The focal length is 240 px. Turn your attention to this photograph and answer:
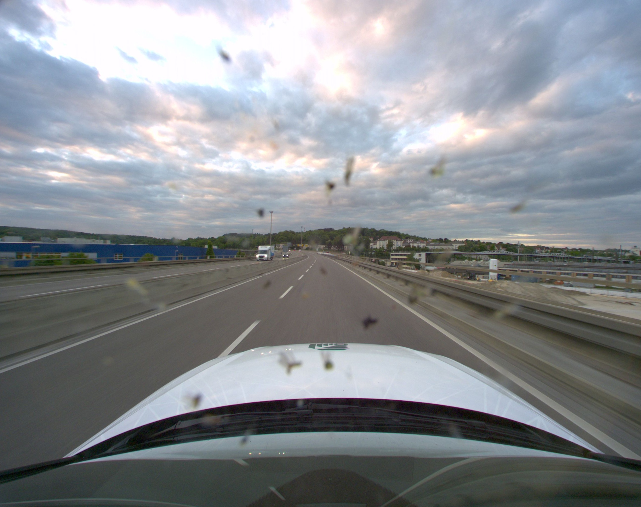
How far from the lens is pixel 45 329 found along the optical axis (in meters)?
4.59

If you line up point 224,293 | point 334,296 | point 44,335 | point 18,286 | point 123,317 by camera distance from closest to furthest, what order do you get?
point 44,335 < point 123,317 < point 334,296 < point 224,293 < point 18,286

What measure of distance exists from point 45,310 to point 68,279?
1236 cm

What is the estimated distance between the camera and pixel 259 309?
6727 mm

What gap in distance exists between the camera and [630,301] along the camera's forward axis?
2359 inches

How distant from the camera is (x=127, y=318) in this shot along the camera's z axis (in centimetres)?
588

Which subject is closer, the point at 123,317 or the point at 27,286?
the point at 123,317

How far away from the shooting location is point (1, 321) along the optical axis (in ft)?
13.6

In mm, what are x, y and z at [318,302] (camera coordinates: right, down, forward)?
(-205, 1549, 7505)

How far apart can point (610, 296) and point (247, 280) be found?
4262 inches

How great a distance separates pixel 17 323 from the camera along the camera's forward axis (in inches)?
171

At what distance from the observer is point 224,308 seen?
685 cm

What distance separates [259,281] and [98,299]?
7867 millimetres

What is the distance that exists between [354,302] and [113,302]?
655 cm

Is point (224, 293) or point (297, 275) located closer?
point (224, 293)

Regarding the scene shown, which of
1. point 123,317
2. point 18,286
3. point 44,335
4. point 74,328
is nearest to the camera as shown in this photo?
point 44,335

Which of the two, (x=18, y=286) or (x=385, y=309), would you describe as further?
(x=18, y=286)

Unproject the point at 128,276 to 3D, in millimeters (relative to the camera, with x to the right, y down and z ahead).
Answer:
(-12730, 1568, 15535)

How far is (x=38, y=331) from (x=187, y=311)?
2.66m

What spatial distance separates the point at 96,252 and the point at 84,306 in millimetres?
102245

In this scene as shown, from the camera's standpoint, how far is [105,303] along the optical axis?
608 cm

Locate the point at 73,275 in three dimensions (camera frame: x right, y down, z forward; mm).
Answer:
(-14908, 1391, 14238)

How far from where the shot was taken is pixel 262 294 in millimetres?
9153
